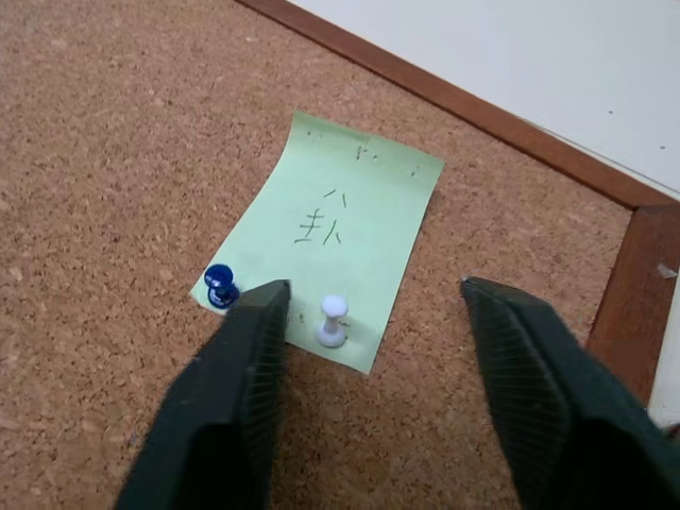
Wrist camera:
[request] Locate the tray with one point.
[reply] No tray in view, so I can't say.
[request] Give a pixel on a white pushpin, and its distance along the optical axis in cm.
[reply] [333, 317], 9.9 cm
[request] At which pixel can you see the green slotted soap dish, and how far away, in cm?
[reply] No green slotted soap dish in view, so I can't say.
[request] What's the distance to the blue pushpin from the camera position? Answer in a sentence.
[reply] Its depth is about 10.1 cm.
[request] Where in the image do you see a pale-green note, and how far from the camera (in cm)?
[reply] [328, 247], 12.4 cm
